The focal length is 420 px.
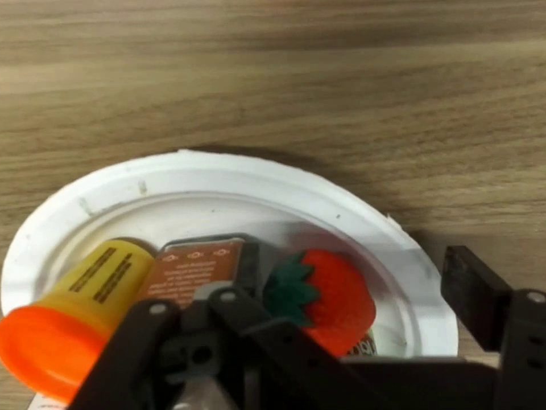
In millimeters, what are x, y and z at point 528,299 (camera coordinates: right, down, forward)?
(72, 27, 117)

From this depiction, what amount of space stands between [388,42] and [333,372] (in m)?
0.110

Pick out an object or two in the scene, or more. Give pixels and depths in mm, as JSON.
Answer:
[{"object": "plate", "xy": [228, 171], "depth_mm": 149}, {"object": "red toy", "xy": [328, 299], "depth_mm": 160}, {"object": "brown bottle", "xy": [196, 262], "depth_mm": 162}]

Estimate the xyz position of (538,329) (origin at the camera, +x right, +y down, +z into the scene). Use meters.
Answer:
(0.062, 0.029, 0.097)

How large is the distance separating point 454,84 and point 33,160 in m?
0.170

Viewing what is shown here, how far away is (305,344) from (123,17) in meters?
0.124

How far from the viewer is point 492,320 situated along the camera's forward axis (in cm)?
12.9

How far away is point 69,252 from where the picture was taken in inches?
7.05

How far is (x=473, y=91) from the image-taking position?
0.488 feet

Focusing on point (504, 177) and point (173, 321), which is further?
point (504, 177)

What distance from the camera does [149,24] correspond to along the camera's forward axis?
0.146 meters

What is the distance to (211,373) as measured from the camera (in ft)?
0.383

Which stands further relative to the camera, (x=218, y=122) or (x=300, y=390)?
(x=218, y=122)

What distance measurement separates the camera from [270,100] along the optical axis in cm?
15.6

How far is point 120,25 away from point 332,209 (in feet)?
0.325

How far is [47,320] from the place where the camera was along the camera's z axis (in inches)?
5.39

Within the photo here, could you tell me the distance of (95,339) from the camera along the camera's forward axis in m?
0.139
